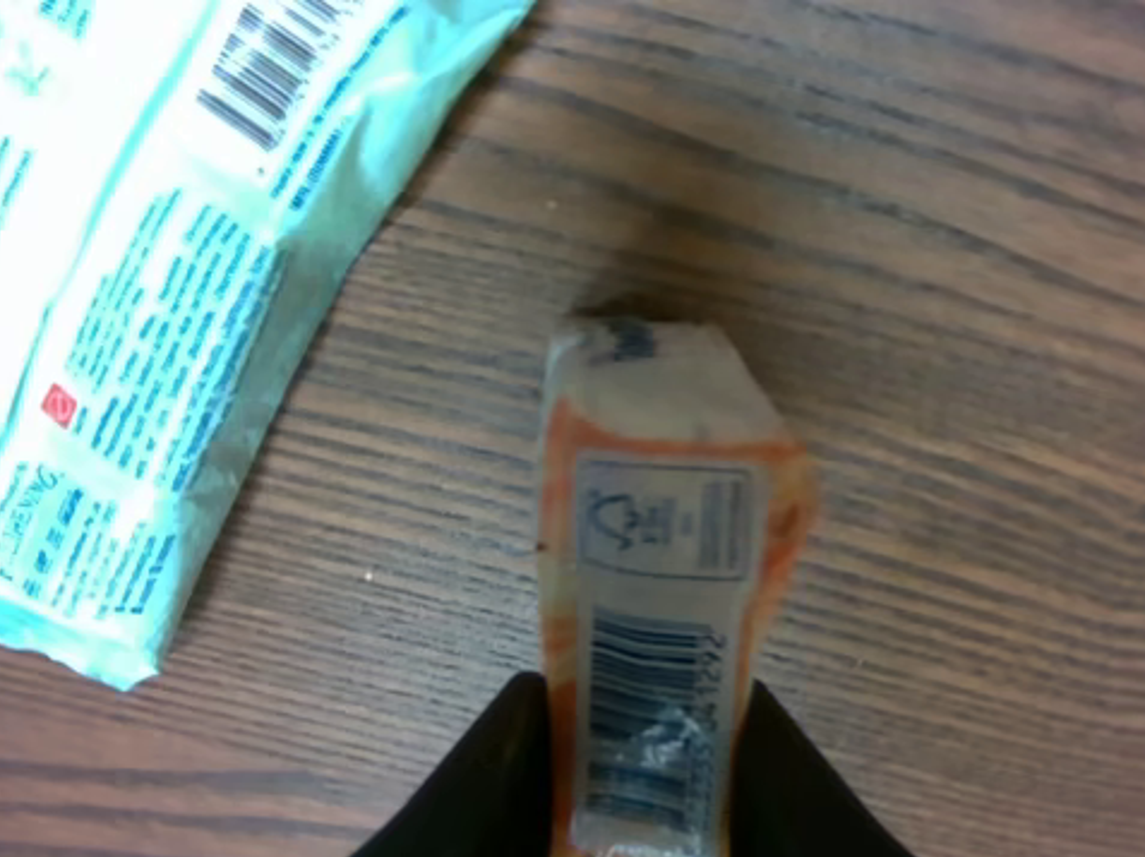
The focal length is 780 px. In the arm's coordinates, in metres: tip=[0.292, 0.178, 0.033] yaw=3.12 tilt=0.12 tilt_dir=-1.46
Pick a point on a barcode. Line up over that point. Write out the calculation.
Barcode: pixel (656, 661)
Going straight down, the gripper lands at: (644, 714)
Gap right in the picture: about 0.001 m
Gap up in the picture: about 0.017 m
Picture right, in the arm's axes = (cos(yaw), sin(yaw)) = (cos(3.12), sin(3.12)) = (-1.000, 0.022)
Picture up, in the arm's axes = (-sin(yaw), cos(yaw)) = (-0.022, -1.000)
Move = gap right * picture right + gap up * picture up = 0.001 * (-1.000, 0.022) + 0.017 * (-0.022, -1.000) = (-0.001, -0.017) m
Target = tip + move = (0.292, 0.178) + (-0.001, -0.017) = (0.291, 0.161) m
Length of the move = sqrt((-0.001)^2 + (-0.017)^2) = 0.017 m
Lined up before the move (within 0.02 m)? 0.017 < 0.02, so yes
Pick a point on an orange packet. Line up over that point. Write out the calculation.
Orange packet: pixel (678, 469)
Going straight down, the gripper lands at: (644, 714)
Gap right in the picture: about 0.003 m
Gap up in the picture: about 0.036 m
Picture right, in the arm's axes = (cos(yaw), sin(yaw)) = (cos(3.12), sin(3.12)) = (-1.000, 0.022)
Picture up, in the arm's axes = (-sin(yaw), cos(yaw)) = (-0.022, -1.000)
Move = gap right * picture right + gap up * picture up = 0.003 * (-1.000, 0.022) + 0.036 * (-0.022, -1.000) = (-0.004, -0.036) m
Target = tip + move = (0.292, 0.178) + (-0.004, -0.036) = (0.288, 0.142) m
Length of the move = sqrt((-0.004)^2 + (-0.036)^2) = 0.036 m
Lined up before the move (within 0.02 m)? 0.036 >= 0.02, so no
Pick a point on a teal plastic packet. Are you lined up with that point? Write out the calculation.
Teal plastic packet: pixel (154, 152)
Going straight down, the gripper lands at: (644, 714)
Gap right in the picture: about -0.063 m
Gap up in the picture: about 0.065 m
Picture right, in the arm's axes = (cos(yaw), sin(yaw)) = (cos(3.12), sin(3.12)) = (-1.000, 0.022)
Picture up, in the arm's axes = (-sin(yaw), cos(yaw)) = (-0.022, -1.000)
Move = gap right * picture right + gap up * picture up = -0.063 * (-1.000, 0.022) + 0.065 * (-0.022, -1.000) = (0.062, -0.066) m
Target = tip + move = (0.292, 0.178) + (0.062, -0.066) = (0.354, 0.112) m
Length of the move = sqrt(0.062^2 + (-0.066)^2) = 0.091 m
Lined up (within 0.02 m)? 0.091 >= 0.02, so no
